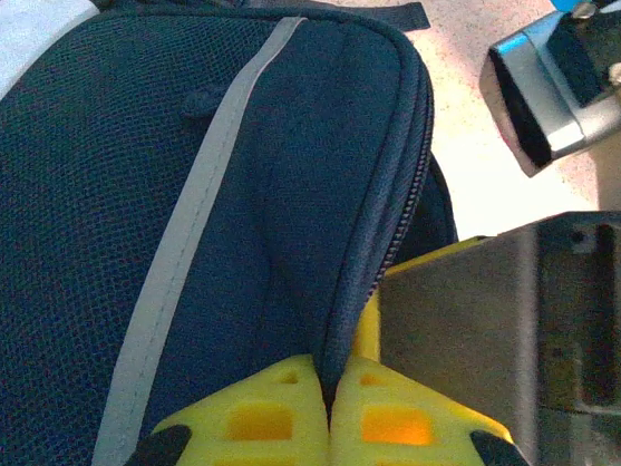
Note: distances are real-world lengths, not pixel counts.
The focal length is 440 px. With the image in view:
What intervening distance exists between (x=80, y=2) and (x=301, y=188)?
173mm

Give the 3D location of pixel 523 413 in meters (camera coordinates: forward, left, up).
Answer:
(0.094, -0.047, -0.039)

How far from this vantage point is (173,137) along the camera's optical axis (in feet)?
0.493

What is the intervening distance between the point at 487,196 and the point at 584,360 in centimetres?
28.4

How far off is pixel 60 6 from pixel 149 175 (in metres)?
0.117

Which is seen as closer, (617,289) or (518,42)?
(617,289)

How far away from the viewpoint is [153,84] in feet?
0.527

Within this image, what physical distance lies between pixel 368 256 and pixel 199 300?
0.176ft

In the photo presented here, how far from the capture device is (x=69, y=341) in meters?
0.128

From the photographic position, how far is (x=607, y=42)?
0.374 feet

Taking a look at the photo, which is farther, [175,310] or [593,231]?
[175,310]

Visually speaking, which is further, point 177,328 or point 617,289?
point 177,328

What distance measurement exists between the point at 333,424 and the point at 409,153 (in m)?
0.057

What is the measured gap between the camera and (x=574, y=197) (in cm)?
39.0

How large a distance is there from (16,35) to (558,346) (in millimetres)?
230

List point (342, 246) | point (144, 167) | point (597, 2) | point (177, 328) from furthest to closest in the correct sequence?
point (597, 2), point (144, 167), point (177, 328), point (342, 246)

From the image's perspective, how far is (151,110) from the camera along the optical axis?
0.155 m

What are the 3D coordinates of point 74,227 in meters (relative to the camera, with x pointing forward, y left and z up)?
(0.141, 0.076, 0.002)

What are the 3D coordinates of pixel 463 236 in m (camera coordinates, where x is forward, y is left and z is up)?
(0.341, -0.121, -0.003)

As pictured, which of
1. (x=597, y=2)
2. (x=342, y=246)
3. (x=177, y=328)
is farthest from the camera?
(x=597, y=2)

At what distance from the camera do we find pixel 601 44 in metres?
0.115

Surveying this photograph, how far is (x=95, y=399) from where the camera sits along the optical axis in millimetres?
122

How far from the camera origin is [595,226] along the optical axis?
0.093 meters
